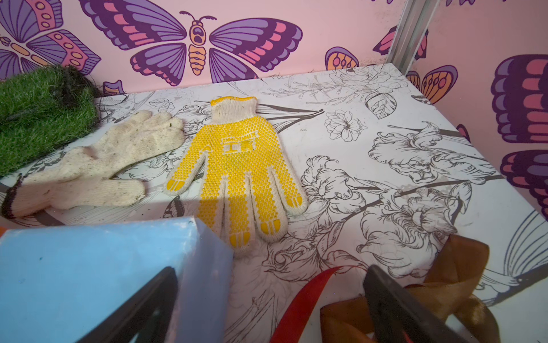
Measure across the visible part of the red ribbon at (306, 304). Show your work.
Actual size ≈ 1.8 cm
Edge pixels: (294, 298), (313, 309)
Apparent size = √((313 − 294)² + (309 − 298)²) = 22 px
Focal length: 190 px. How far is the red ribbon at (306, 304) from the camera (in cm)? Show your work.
Distance from the camera = focal length × actual size ÷ apparent size = 190 × 1.8 ÷ 22 = 15.5 cm
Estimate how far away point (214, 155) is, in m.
0.25
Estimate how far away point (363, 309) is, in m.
0.14
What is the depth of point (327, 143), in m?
0.26
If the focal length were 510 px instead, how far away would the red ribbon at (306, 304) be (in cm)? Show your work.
Distance from the camera = focal length × actual size ÷ apparent size = 510 × 1.8 ÷ 22 = 41.7 cm
